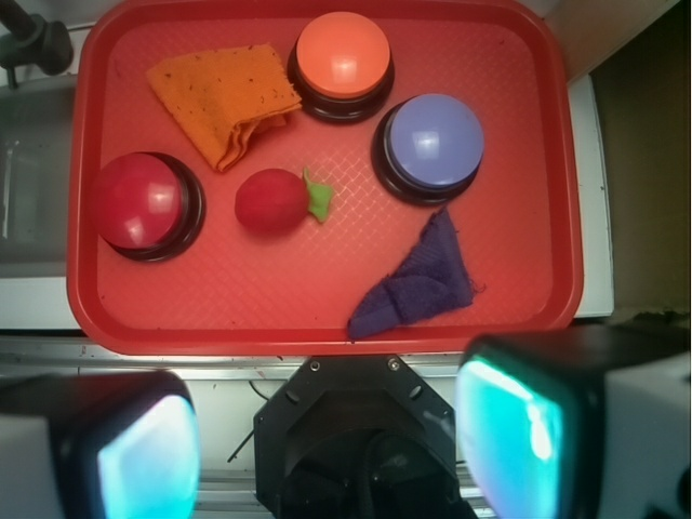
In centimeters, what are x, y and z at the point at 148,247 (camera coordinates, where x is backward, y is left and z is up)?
(-25.9, 13.2, 1.3)

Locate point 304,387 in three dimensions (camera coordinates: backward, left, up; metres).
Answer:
(-0.263, 0.018, -0.091)

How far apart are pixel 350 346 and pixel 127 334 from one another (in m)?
0.173

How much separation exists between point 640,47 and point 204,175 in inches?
14.20

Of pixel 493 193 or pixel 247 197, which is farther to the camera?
pixel 493 193

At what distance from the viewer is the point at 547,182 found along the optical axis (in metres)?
0.292

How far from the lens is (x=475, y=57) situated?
0.296 m

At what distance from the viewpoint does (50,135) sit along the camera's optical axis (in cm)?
30.0

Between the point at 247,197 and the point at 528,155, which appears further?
the point at 528,155

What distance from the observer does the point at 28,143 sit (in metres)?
0.302

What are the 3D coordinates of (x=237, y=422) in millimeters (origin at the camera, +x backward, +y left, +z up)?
(-280, 73, -126)

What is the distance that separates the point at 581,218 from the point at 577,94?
0.374 feet

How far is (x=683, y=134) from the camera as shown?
8.71 inches

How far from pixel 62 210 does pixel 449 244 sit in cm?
32.9

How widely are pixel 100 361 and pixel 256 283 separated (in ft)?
0.483

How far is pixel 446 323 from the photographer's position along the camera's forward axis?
281 mm

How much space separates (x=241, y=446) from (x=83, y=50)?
1.168ft

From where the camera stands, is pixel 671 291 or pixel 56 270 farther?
pixel 56 270

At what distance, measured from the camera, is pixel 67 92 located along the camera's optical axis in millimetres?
296

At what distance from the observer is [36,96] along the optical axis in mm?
297

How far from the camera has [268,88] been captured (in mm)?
259
